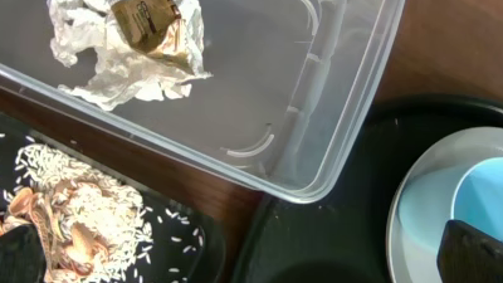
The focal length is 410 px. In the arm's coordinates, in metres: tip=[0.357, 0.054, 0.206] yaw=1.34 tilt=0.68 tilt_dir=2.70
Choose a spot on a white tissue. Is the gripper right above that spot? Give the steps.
White tissue: pixel (133, 76)
Spot straight below the gripper: (194, 204)
Offset right in the picture ≈ -0.044 m
Offset up in the picture ≈ 0.082 m
Picture right, in the arm's axes = (cos(yaw), sin(yaw)) = (cos(1.34), sin(1.34)) = (0.229, 0.973)
Picture up, in the arm's axes = (-sin(yaw), cos(yaw)) = (-0.973, 0.229)
Move = offset right * picture right + offset up * picture up = -0.044 * (0.229, 0.973) + 0.082 * (-0.973, 0.229) = (-0.090, -0.024) m
Target = tip + move = (0.357, 0.054) + (-0.090, -0.024) = (0.267, 0.030) m
Length of the move = sqrt((-0.090)^2 + (-0.024)^2) = 0.093 m
Lined up (within 0.02 m)? 0.093 >= 0.02, so no
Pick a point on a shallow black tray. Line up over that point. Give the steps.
Shallow black tray: pixel (312, 273)
Spot straight below the gripper: (194, 204)
Offset right in the picture ≈ 0.090 m
Offset up in the picture ≈ -0.052 m
Picture right, in the arm's axes = (cos(yaw), sin(yaw)) = (cos(1.34), sin(1.34)) = (0.229, 0.973)
Picture up, in the arm's axes = (-sin(yaw), cos(yaw)) = (-0.973, 0.229)
Move = offset right * picture right + offset up * picture up = 0.090 * (0.229, 0.973) + (-0.052) * (-0.973, 0.229) = (0.071, 0.076) m
Target = tip + move = (0.357, 0.054) + (0.071, 0.076) = (0.428, 0.130) m
Length of the move = sqrt(0.071^2 + 0.076^2) = 0.104 m
Lined up to begin with (within 0.02 m)? 0.104 >= 0.02, so no
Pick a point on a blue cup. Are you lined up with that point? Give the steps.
Blue cup: pixel (493, 194)
Spot straight below the gripper: (194, 204)
Offset right in the picture ≈ 0.206 m
Offset up in the picture ≈ 0.008 m
Picture right, in the arm's axes = (cos(yaw), sin(yaw)) = (cos(1.34), sin(1.34)) = (0.229, 0.973)
Picture up, in the arm's axes = (-sin(yaw), cos(yaw)) = (-0.973, 0.229)
Move = offset right * picture right + offset up * picture up = 0.206 * (0.229, 0.973) + 0.008 * (-0.973, 0.229) = (0.039, 0.202) m
Target = tip + move = (0.357, 0.054) + (0.039, 0.202) = (0.396, 0.256) m
Length of the move = sqrt(0.039^2 + 0.202^2) = 0.206 m
Lined up (within 0.02 m)? 0.206 >= 0.02, so no
